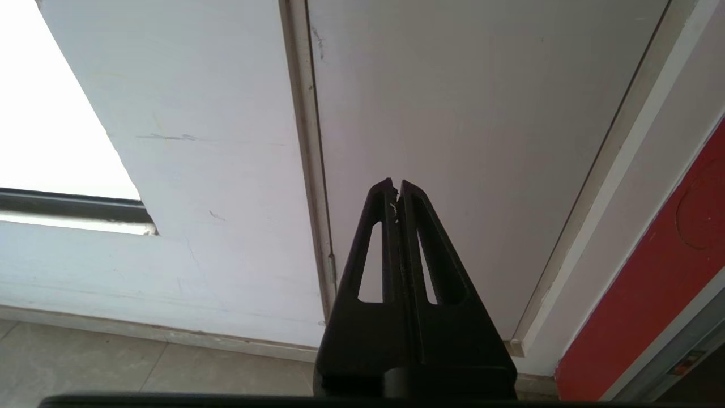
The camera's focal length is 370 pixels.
### If you measured straight from the spot at pixel (135,293) to the spot at pixel (187,210) with a ruler, what would you get? Answer in a sentence.
It's about 47.2 cm.

### Checking: how far is the spot at pixel (545,98) from my camera right now? Tell me briefly.
Maybe 60.3 cm.

### Between the spot at pixel (510,299) and the spot at pixel (588,187), how far is it? Tell me briefly.
Close to 36.2 cm.

